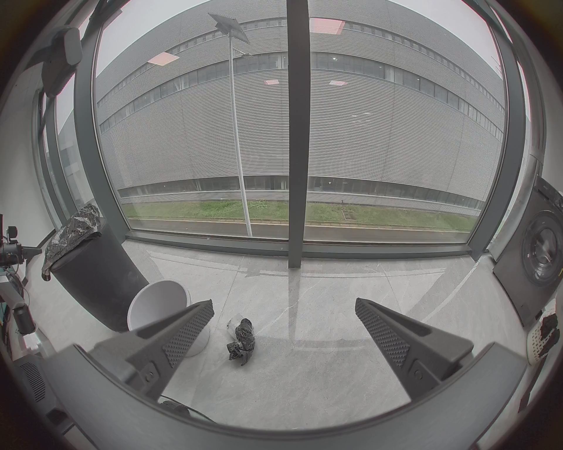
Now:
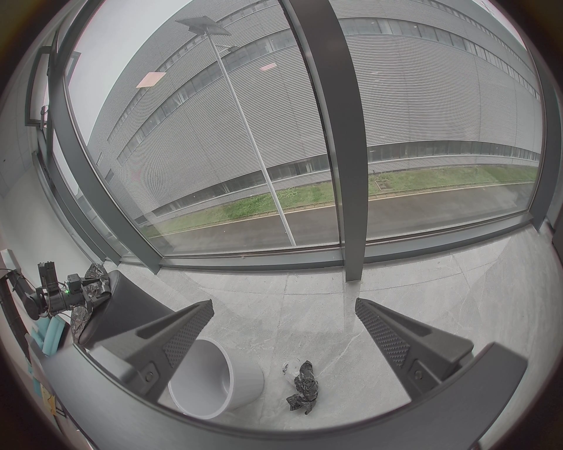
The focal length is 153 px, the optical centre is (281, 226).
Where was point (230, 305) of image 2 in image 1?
[189, 275]
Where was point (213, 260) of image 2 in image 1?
[180, 238]
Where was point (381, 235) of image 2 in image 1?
[322, 238]
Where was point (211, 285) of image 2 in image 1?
[174, 259]
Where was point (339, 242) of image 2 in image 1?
[288, 238]
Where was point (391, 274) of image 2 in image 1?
[325, 267]
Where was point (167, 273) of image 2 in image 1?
[132, 245]
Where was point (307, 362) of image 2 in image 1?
[247, 319]
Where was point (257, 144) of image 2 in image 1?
[243, 151]
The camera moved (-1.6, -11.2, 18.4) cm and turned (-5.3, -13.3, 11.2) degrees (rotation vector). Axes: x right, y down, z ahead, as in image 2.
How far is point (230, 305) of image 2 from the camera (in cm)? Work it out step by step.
Match in image 1: (189, 275)
Lens distortion: too large to triangulate
Depth ≈ 66.8 cm
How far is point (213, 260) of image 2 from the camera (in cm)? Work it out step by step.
Match in image 1: (180, 238)
Lens distortion: too large to triangulate
Depth ≈ 89.0 cm
